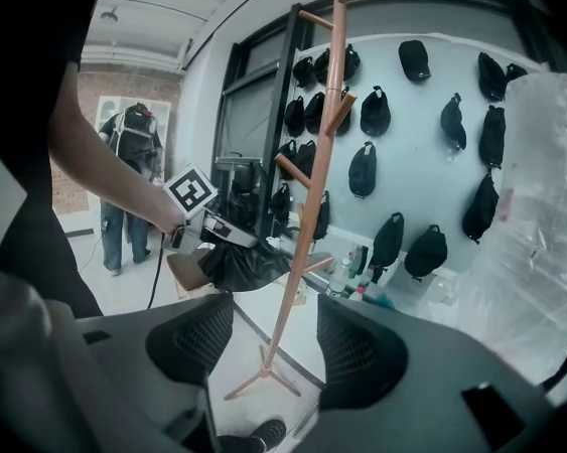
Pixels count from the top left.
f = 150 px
* **farther from camera (pixel column 174, row 320 vs the tall slim wooden coat stand at column 310, row 203):** the tall slim wooden coat stand at column 310, row 203
* **low angled pegs pixel:** column 295, row 170
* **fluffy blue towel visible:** N
